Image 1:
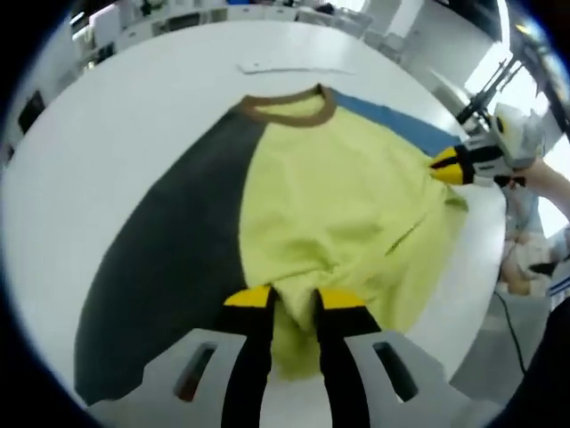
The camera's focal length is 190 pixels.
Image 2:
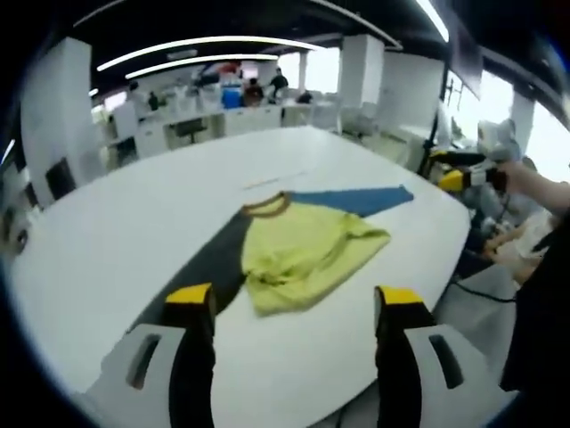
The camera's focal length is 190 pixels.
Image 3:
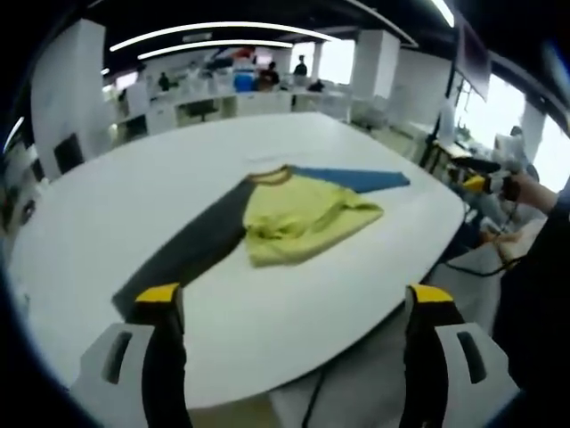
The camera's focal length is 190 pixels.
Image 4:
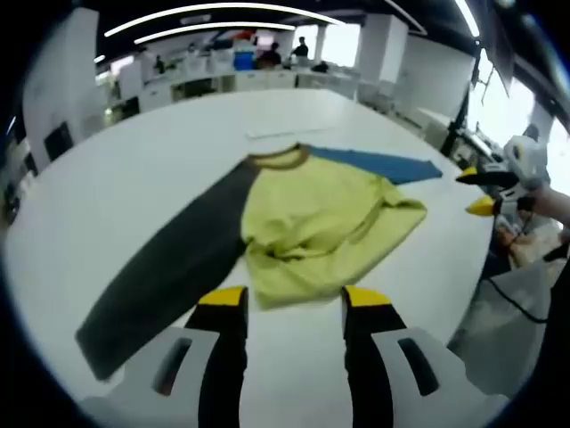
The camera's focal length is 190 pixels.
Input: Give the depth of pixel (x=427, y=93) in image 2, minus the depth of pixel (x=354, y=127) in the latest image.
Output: 243.0 cm.
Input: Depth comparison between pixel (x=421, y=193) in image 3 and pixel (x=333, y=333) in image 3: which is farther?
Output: Pixel (x=421, y=193) in image 3.
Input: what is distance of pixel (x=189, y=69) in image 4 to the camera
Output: About 145.2 cm.
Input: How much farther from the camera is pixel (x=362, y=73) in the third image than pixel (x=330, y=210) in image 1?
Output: 327.8 cm.
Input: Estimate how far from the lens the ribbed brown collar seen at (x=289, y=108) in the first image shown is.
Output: About 21.4 cm.
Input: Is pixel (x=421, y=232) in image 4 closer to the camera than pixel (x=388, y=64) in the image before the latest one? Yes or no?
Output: Yes.
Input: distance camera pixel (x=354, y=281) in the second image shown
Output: About 33.0 cm.
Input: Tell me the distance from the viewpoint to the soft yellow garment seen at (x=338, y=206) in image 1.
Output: About 16.2 cm.
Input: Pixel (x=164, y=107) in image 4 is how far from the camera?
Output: About 65.5 cm.
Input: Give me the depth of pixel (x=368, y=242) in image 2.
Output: About 40.8 cm.
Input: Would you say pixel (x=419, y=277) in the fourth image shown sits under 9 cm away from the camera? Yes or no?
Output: No.
